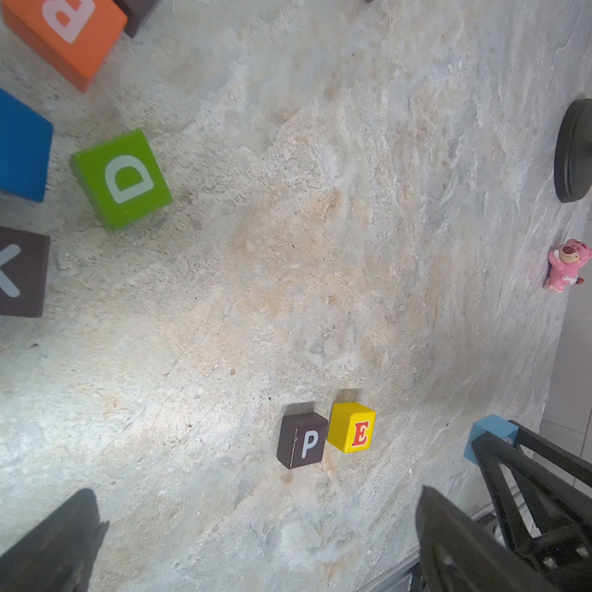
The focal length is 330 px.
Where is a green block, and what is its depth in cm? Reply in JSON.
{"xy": [117, 169], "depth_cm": 13.1}
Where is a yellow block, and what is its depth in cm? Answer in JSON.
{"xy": [353, 418], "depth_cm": 23.8}
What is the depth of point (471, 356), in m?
0.37
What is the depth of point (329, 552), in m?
0.28
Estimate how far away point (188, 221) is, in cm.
16.5
